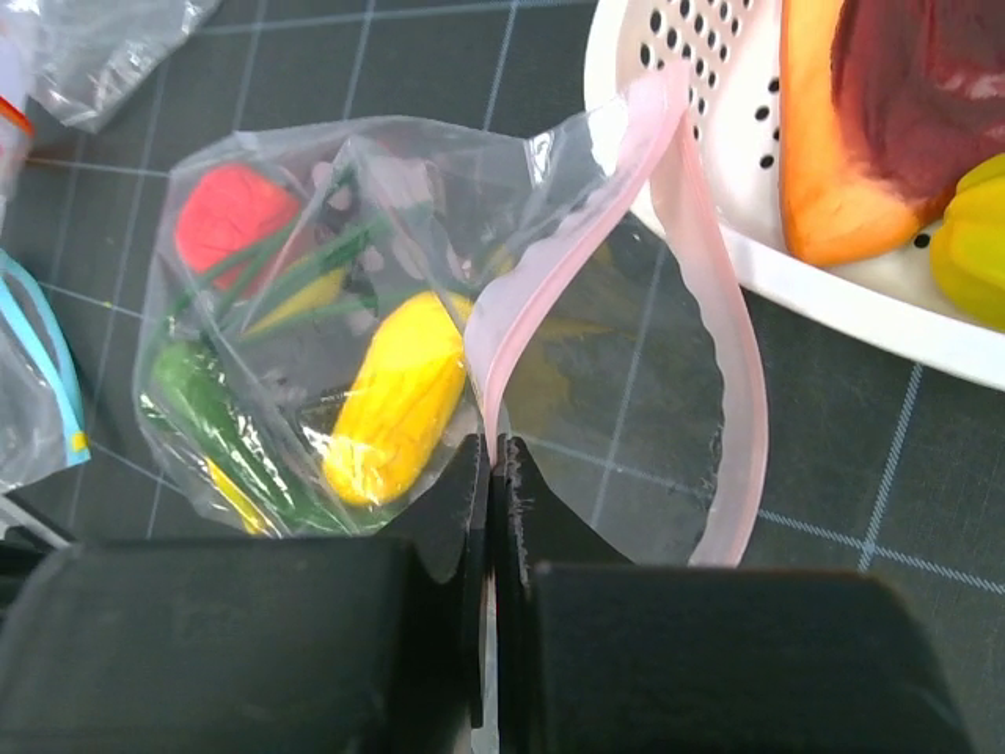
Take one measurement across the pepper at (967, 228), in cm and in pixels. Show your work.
True size ≈ 4.2 cm
Edge pixels: (967, 173), (967, 313)
Apparent size = 313 − 173 = 140 px
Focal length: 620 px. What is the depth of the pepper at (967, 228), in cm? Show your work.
Depth = focal length × true size / apparent size = 620 × 4.2 / 140 = 18.6 cm
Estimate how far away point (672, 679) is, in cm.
2.9
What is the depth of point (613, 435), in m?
0.275
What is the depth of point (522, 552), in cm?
7.7
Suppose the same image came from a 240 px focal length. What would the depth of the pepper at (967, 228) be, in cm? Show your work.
Depth = focal length × true size / apparent size = 240 × 4.2 / 140 = 7.2 cm
